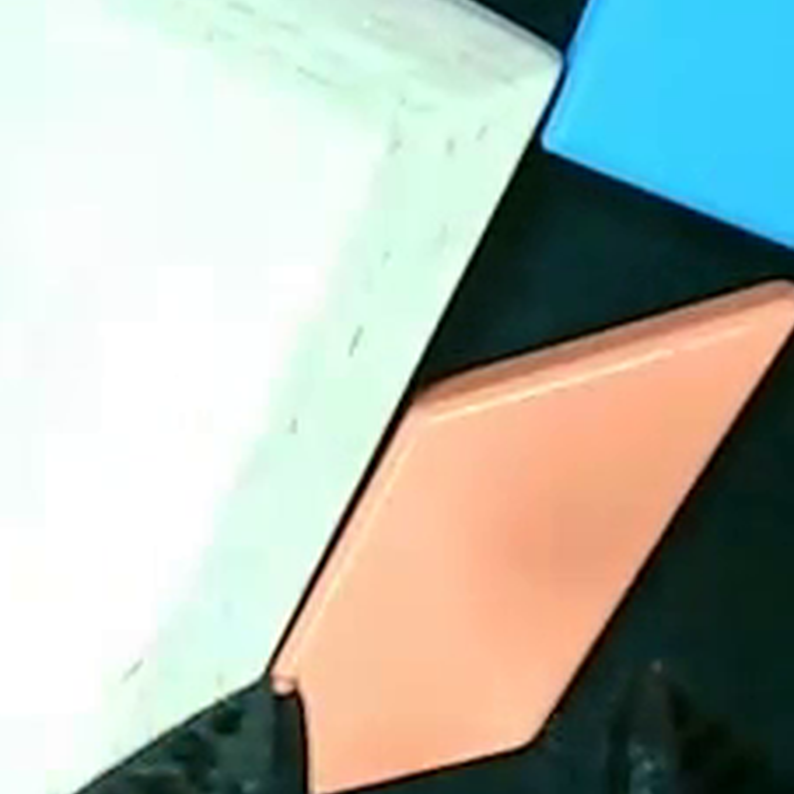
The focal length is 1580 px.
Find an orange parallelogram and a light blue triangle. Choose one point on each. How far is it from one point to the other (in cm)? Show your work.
Orange parallelogram: at (526, 529), depth ≈ 14.6 cm
Light blue triangle: at (736, 57), depth ≈ 12.6 cm
Offset across the image ≈ 4.1 cm
Depth offset = 14.6 - 12.6 = 2.0 cm
Total distance = √(offset across the image² + depth offset²) = √(4.1² + 2.0²) = 4.6 cm
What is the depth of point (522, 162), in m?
0.139
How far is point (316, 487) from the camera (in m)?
0.146
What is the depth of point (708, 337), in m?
0.137
